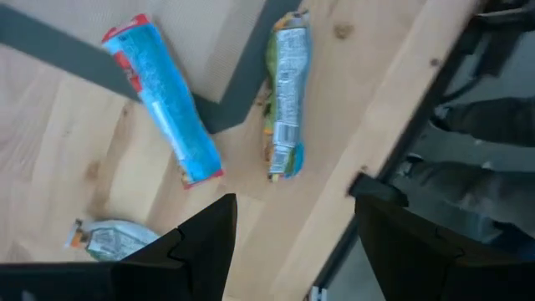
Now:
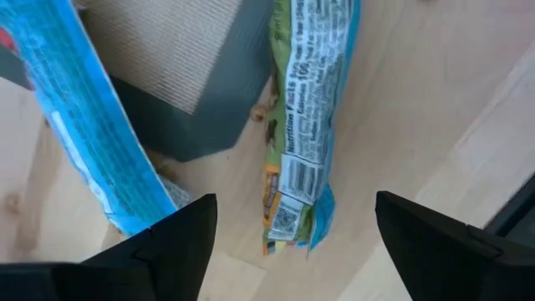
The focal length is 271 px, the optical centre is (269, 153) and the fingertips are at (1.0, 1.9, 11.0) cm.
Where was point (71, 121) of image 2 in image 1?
[168, 107]
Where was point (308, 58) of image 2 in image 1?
[287, 69]
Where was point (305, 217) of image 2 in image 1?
[290, 155]
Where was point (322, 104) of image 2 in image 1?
[295, 93]
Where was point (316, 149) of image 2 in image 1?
[294, 116]
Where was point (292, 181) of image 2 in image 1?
[281, 136]
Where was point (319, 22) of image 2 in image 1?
[292, 52]
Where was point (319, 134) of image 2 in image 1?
[295, 108]
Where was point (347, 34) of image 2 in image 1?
[306, 57]
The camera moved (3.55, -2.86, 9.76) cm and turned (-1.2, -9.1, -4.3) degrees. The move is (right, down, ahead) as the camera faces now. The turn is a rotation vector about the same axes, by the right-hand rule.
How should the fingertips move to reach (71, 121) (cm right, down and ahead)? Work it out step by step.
Match in image 1: (168, 107)
Lens distortion: small
With the camera's turn undone = (168, 107) rotated by (1.2, 9.1, 4.3) degrees = (218, 98)
Shift in x = 218 - 71 = 147 px
Pixels from centre = 218 - 269 = -51 px
Depth = (focal length × move right - pixels from centre × move ahead) / shift = (271 × 3.55 - (-51) × 9.76) / 147 = (962.05 - (-497.76)) / 147 = 1459.81 / 147 = 9.9 cm
Right of the camera = (x - centre x) × depth / focal length = (71 - 269) × 9.9 / 271 = -7.2 cm
Down from the camera = (y - centre y) × depth / focal length = (121 - 153) × 9.9 / 271 = -1.2 cm
From the fingertips = (right, down, depth) - fingertips = (-7.2, -1.2, 9.9) - (1.0, 1.9, 11.0) = (-8.2, -3.1, -1.1) cm
If I closed now, would that point be between the fingertips? no
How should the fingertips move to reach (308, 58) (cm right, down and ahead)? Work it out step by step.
Match in image 1: (287, 69)
Lens distortion: small
With the camera's turn undone = (287, 69) rotated by (1.2, 9.1, 4.3) degrees = (338, 64)
Shift in x = 338 - 308 = 30 px
Pixels from centre = 338 - 269 = 69 px
Depth = (focal length × move right - pixels from centre × move ahead) / shift = (271 × 3.55 - 69 × 9.76) / 30 = (962.05 - 673.44) / 30 = 288.61 / 30 = 9.6 cm
Right of the camera = (x - centre x) × depth / focal length = (308 - 269) × 9.6 / 271 = 1.4 cm
Down from the camera = (y - centre y) × depth / focal length = (58 - 153) × 9.6 / 271 = -3.4 cm
From the fingertips = (right, down, depth) - fingertips = (1.4, -3.4, 9.6) - (1.0, 1.9, 11.0) = (0.4, -5.3, -1.4) cm
If I closed now, would that point be between the fingertips? no
